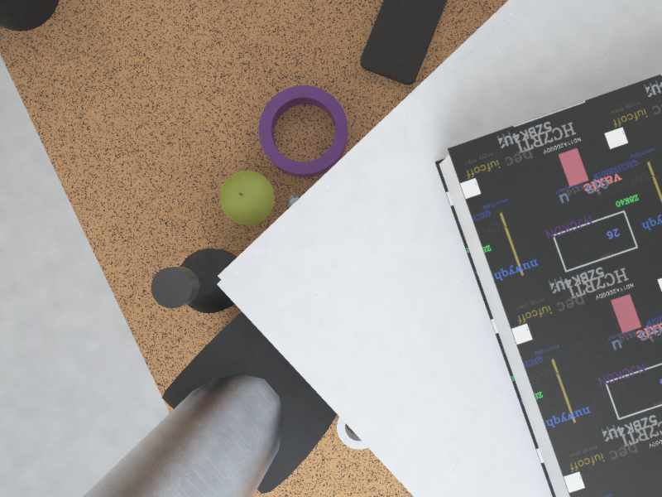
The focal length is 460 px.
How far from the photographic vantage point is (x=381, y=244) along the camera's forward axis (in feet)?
0.81

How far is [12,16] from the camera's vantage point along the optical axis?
538mm

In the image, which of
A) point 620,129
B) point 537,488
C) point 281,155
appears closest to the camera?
point 620,129

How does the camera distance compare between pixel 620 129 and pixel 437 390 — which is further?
pixel 437 390

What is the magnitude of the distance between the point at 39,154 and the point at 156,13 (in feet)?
3.33

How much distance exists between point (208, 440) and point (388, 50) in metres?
0.47

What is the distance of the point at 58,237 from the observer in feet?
4.45

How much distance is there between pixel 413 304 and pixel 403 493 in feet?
1.35

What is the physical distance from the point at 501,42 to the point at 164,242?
450 mm

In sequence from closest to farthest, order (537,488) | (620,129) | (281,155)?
(620,129) < (537,488) < (281,155)

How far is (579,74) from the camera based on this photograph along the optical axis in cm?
24.4

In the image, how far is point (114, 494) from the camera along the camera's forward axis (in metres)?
0.23

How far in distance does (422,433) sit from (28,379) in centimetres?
147.4

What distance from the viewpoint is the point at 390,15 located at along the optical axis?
0.56 m

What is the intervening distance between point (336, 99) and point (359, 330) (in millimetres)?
368

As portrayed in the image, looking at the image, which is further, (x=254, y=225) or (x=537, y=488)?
(x=254, y=225)

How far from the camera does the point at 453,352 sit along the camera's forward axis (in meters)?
0.24

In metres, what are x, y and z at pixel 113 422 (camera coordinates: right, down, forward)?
(-0.629, 0.504, 1.342)

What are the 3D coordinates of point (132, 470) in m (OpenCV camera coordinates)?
(-0.105, 0.117, 0.245)

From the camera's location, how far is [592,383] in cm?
21.1

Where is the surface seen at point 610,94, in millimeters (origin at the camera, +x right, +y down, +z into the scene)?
(128, -70, 212)

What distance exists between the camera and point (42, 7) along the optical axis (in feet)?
1.82
